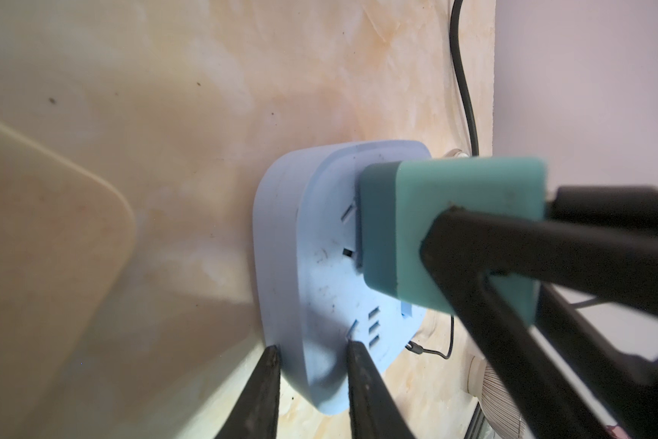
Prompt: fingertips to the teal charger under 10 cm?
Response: yes

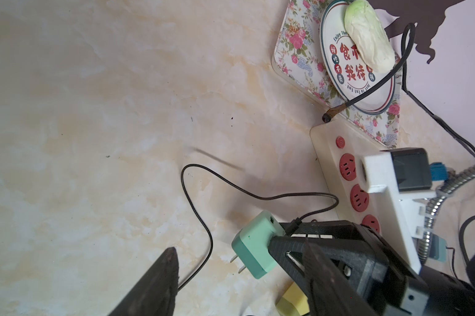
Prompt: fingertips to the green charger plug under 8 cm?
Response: no

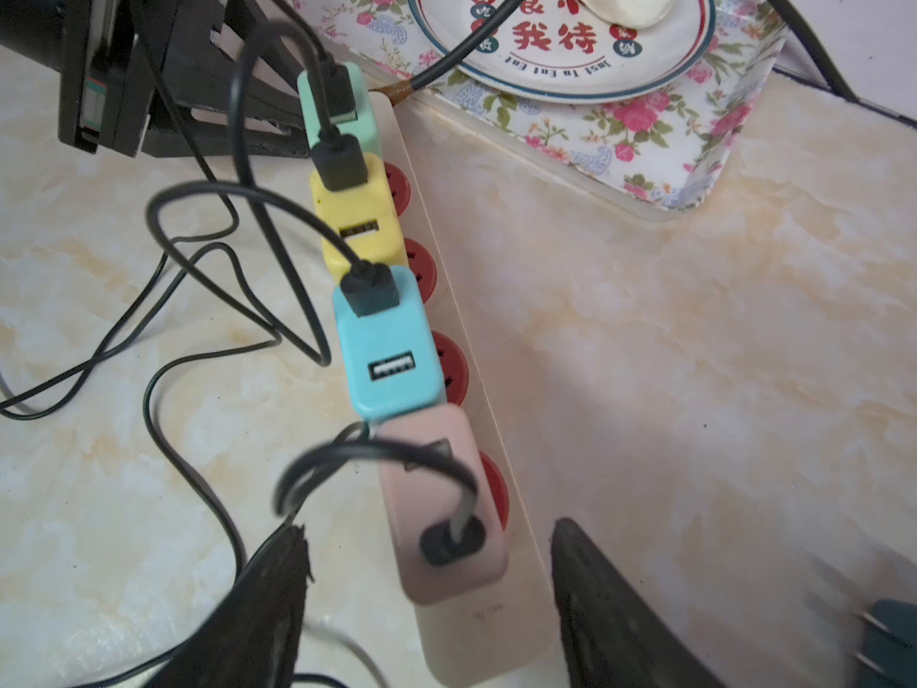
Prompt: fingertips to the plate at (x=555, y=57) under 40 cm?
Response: yes

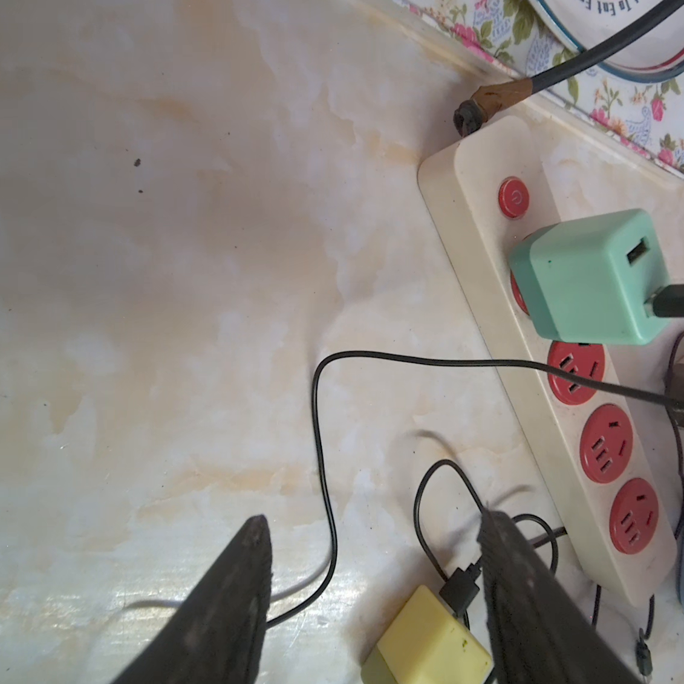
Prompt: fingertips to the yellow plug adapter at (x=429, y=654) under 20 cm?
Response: yes

